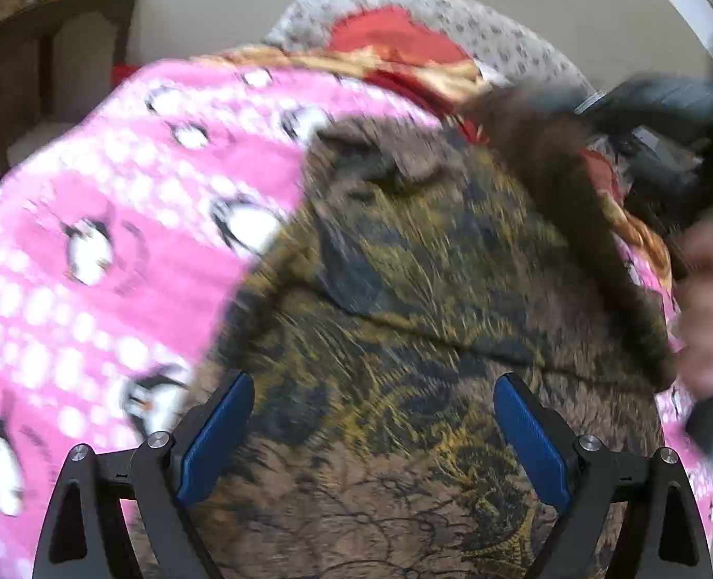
How far off is the spot at pixel (x=522, y=232) from whoever took this picture?
A) 0.536 m
B) 0.269 m
B) 0.269 m
How far off is the spot at pixel (x=375, y=39) from whoever took this picture?
A) 0.593 m
B) 0.363 m
A) 0.593 m
How far off is the spot at pixel (x=331, y=278) from whoever took this picture?
A) 0.301 m
B) 0.476 m
C) 0.191 m
C) 0.191 m
How far off is the spot at pixel (x=230, y=390) from whoever took this picture?
A) 0.168 m
B) 0.092 m
B) 0.092 m
How far off is the spot at pixel (x=239, y=265) from whoever took this picture?
A) 0.320 m
B) 0.184 m
B) 0.184 m
